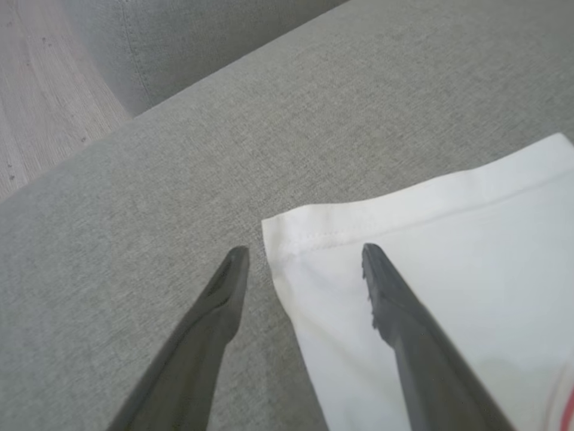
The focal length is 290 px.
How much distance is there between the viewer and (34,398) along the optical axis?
0.110 m

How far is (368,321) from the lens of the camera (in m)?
0.103

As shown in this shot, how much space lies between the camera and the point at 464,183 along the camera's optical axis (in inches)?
4.70

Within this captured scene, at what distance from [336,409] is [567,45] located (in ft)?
0.697

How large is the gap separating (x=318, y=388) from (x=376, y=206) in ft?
0.240

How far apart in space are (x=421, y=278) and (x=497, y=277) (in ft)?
0.091

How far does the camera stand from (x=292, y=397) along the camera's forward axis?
0.097 m

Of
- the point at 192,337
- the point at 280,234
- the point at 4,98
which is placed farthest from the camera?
the point at 4,98

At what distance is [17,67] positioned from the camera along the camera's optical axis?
712 mm

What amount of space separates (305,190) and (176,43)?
0.247m

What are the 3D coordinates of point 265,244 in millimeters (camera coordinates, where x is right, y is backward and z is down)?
(-9, -121, 12)

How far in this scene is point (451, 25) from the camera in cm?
16.1

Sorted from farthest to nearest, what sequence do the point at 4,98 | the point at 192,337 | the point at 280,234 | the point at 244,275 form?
the point at 4,98 → the point at 280,234 → the point at 244,275 → the point at 192,337

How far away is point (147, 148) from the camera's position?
6.21 inches

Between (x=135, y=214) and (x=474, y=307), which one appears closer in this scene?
(x=474, y=307)

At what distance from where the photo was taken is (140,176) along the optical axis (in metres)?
0.148

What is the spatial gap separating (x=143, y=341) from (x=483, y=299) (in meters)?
0.129

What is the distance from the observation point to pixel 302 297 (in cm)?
11.0

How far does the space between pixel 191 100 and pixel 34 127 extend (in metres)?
0.689

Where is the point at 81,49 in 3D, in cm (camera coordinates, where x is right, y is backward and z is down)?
(-48.7, -71.2, -39.2)

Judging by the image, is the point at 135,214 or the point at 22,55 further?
the point at 22,55

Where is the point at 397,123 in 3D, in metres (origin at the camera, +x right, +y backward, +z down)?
(0.052, -0.137, -0.043)

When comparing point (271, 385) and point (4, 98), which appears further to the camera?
point (4, 98)
